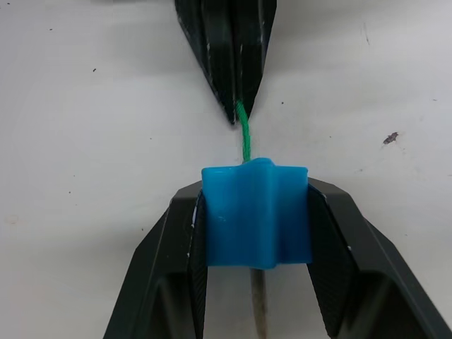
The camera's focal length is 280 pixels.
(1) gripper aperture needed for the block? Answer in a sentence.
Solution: It's about 0.029 m across.
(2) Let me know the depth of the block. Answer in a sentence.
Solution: The depth is 0.076 m.
